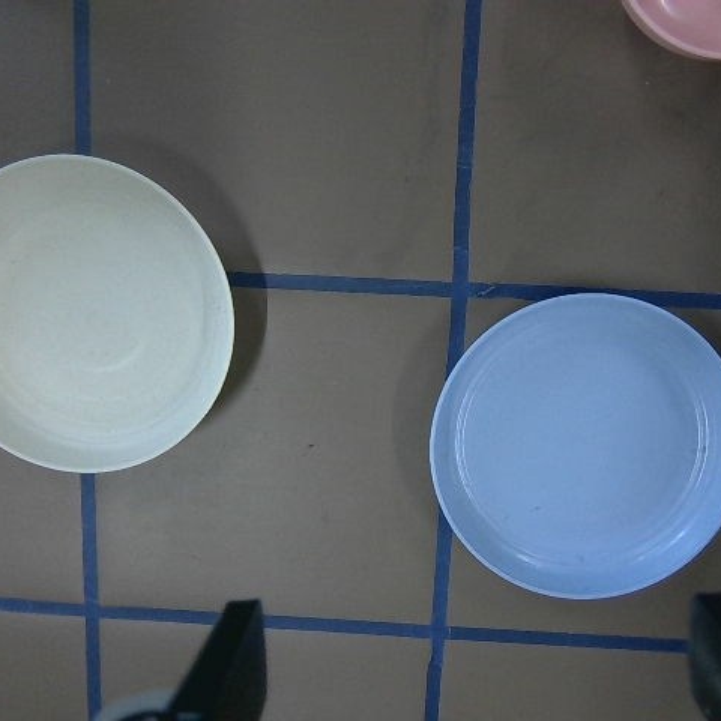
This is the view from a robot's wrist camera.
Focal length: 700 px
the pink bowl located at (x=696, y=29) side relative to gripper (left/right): right
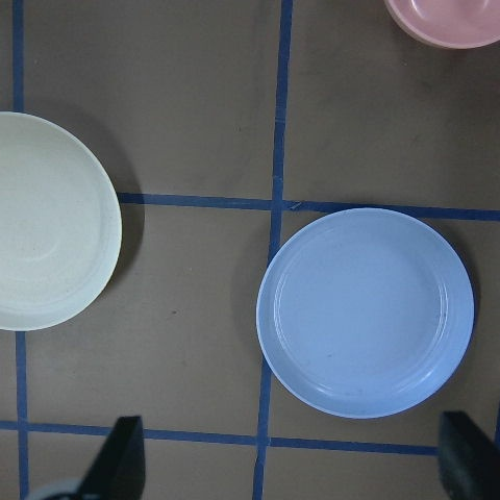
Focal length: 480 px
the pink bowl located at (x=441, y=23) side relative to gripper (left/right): right
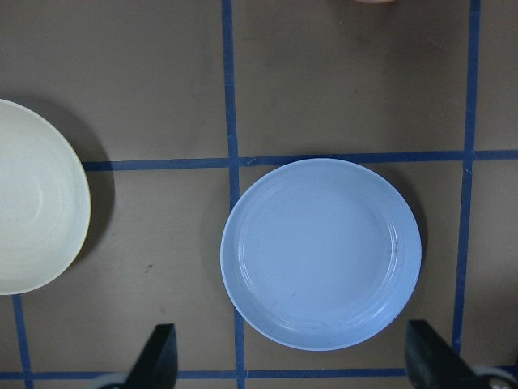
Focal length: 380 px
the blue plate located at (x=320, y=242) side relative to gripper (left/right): right
